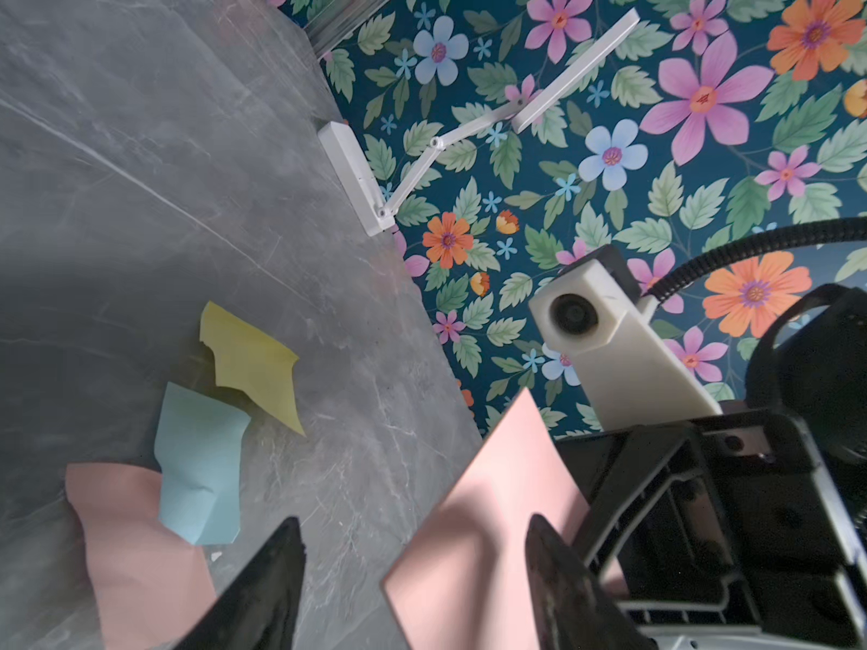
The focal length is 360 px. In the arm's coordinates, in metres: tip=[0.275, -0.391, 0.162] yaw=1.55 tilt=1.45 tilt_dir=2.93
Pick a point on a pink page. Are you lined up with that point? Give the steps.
Pink page: at (486, 507)
Going straight down, the gripper lands at: (422, 532)
Error right in the picture ~ 0.006 m
Error up in the picture ~ 0.004 m
Picture right, in the arm's axes = (cos(yaw), sin(yaw)) = (cos(1.55), sin(1.55)) = (0.021, 1.000)
Picture up, in the arm's axes = (-sin(yaw), cos(yaw)) = (-1.000, 0.021)
Move = error right * picture right + error up * picture up = 0.006 * (0.021, 1.000) + 0.004 * (-1.000, 0.021) = (-0.004, 0.006) m
Target = tip + move = (0.275, -0.391) + (-0.004, 0.006) = (0.271, -0.385) m
Distance to move = sqrt((-0.004)**2 + 0.006**2) = 0.007 m
Lined up (within 0.02 m)? 0.007 < 0.02, so yes
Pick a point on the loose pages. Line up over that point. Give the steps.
Loose pages: at (200, 466)
Going straight down, the gripper lands at: (422, 532)
Error right in the picture ~ 0.006 m, ignoring height (the point only appears left of the landing spot because of the viewpoint)
Error up in the picture ~ 0.065 m
Picture right, in the arm's axes = (cos(yaw), sin(yaw)) = (cos(1.55), sin(1.55)) = (0.021, 1.000)
Picture up, in the arm's axes = (-sin(yaw), cos(yaw)) = (-1.000, 0.021)
Move = error right * picture right + error up * picture up = 0.006 * (0.021, 1.000) + 0.065 * (-1.000, 0.021) = (-0.065, 0.007) m
Target = tip + move = (0.275, -0.391) + (-0.065, 0.007) = (0.210, -0.384) m
Distance to move = sqrt((-0.065)**2 + 0.007**2) = 0.065 m
Lined up to begin with (within 0.02 m)? 0.065 >= 0.02, so no
